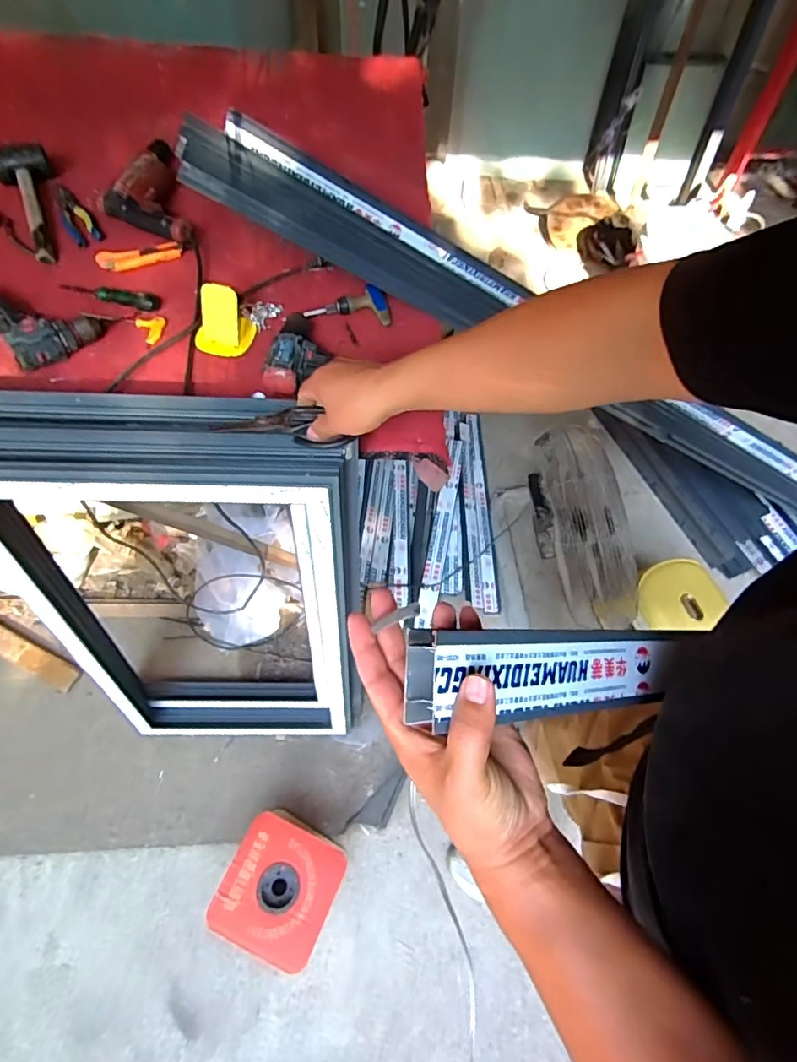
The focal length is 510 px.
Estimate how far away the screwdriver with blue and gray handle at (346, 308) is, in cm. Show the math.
Edges: (300, 313), (391, 322)
Physical size across the line of sight ~ 15.8 cm
Apparent size = sqrt((391 - 300)**2 + (322 - 313)**2) = 91 px
Distance = focal length * physical size / apparent size = 510 * 15.8 / 91 = 88.5 cm
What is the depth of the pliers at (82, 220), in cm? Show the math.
Edges: (57, 185), (91, 242)
Physical size across the line of sight ~ 12.6 cm
Apparent size = sqrt((91 - 57)**2 + (242 - 185)**2) = 66 px
Distance = focal length * physical size / apparent size = 510 * 12.6 / 66 = 97.4 cm
